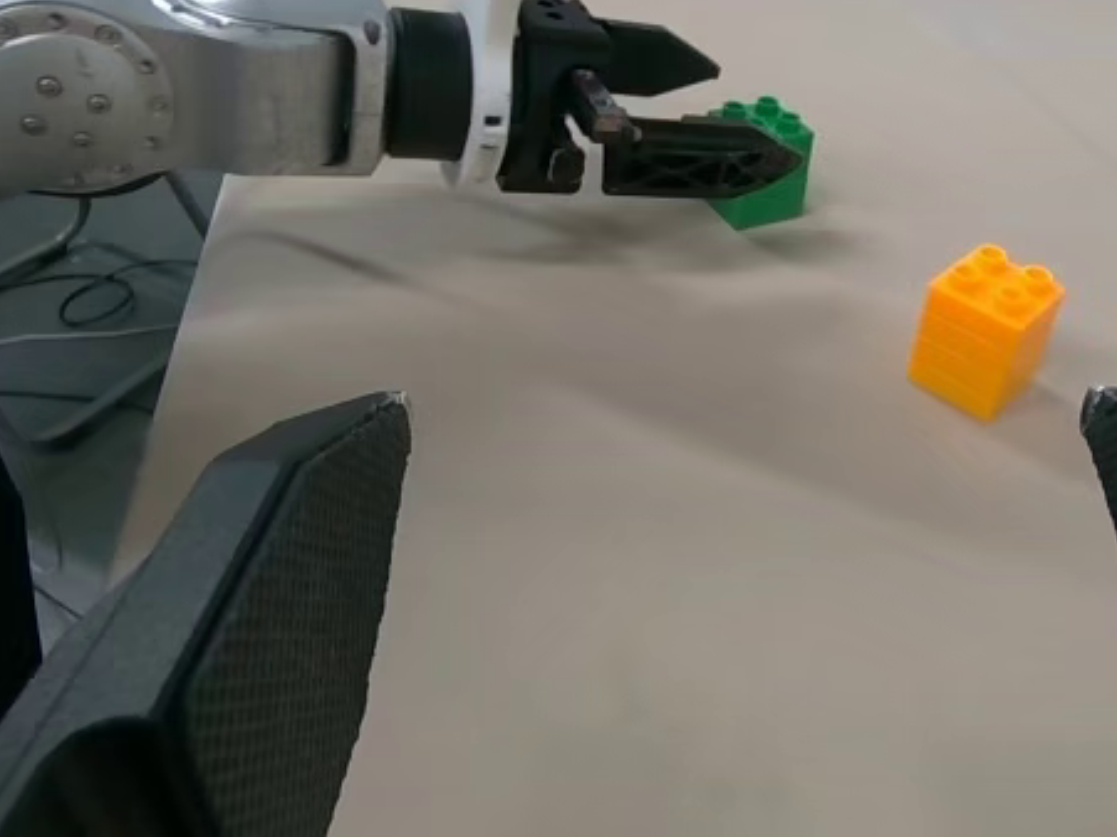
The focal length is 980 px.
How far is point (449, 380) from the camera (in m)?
0.293
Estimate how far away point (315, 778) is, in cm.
7.3
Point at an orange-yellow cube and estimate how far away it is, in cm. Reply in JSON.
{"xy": [982, 328], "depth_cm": 28.5}
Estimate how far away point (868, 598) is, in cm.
23.7
